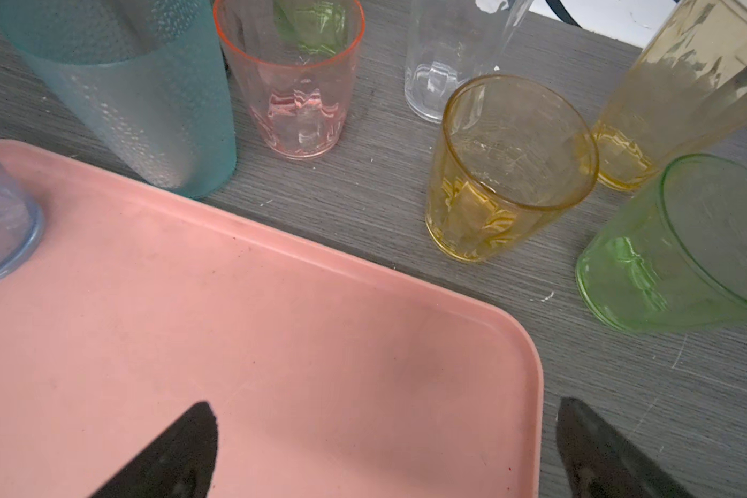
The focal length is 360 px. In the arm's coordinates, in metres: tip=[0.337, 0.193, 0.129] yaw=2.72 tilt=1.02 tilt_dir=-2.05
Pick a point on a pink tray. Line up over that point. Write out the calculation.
Pink tray: at (370, 382)
Spot straight below the gripper: (365, 429)
Gap right in the picture ≈ 0.002 m
Gap up in the picture ≈ 0.022 m
Picture right, in the arm's axes = (cos(yaw), sin(yaw)) = (cos(2.72), sin(2.72)) = (-0.912, 0.409)
Picture up, in the arm's axes = (-sin(yaw), cos(yaw)) = (-0.409, -0.912)
Move = gap right * picture right + gap up * picture up = 0.002 * (-0.912, 0.409) + 0.022 * (-0.409, -0.912) = (-0.011, -0.019) m
Goal = tip + move = (0.337, 0.193) + (-0.011, -0.019) = (0.326, 0.174) m
Length of the move = sqrt((-0.011)^2 + (-0.019)^2) = 0.022 m
Lined up before moving (within 0.02 m)? 0.022 >= 0.02, so no
